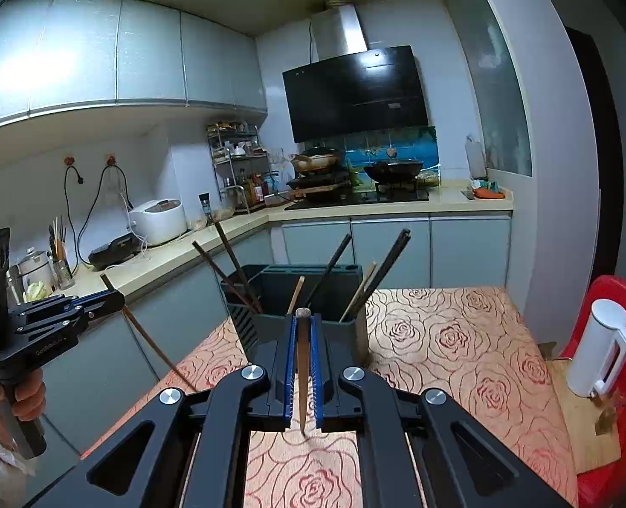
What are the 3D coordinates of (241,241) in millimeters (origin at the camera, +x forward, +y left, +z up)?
(1182, 327, 58)

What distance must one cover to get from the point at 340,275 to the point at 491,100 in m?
1.268

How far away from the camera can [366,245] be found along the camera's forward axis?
120.3cm

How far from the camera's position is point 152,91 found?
85.3 cm

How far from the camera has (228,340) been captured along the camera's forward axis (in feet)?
1.688

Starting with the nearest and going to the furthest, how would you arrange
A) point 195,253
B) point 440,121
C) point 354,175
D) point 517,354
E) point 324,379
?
point 324,379, point 517,354, point 195,253, point 440,121, point 354,175

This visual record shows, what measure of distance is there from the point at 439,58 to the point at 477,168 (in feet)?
2.421

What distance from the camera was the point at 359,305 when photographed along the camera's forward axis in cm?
32.1

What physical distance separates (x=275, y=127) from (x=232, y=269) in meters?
1.161

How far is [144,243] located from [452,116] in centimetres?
182.2

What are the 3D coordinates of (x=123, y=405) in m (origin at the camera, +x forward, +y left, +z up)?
(0.568, 0.599, -0.483)

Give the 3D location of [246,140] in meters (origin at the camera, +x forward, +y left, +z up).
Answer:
(1.618, 0.442, 0.769)

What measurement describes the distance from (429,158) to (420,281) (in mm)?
793

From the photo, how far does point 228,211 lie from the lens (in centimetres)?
146.1

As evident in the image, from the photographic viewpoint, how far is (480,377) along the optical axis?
0.300m

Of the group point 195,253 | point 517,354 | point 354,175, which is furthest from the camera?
point 354,175

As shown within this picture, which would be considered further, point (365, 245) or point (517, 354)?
point (365, 245)

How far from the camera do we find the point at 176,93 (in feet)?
3.219

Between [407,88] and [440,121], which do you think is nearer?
[407,88]

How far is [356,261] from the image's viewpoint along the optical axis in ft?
4.109

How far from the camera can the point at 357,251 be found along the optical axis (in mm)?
1232

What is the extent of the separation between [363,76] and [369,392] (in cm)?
165.4

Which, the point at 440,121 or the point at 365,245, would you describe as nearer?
the point at 365,245
